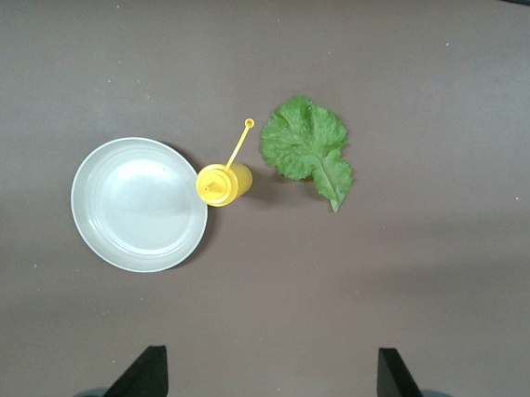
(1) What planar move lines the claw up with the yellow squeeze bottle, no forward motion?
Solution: 7.2 centimeters to the left, 7.7 centimeters up.
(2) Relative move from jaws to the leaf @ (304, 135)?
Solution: 2.1 centimeters to the right, 14.5 centimeters up, 36.7 centimeters forward.
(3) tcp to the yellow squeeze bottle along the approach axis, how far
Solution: 24.2 centimeters.
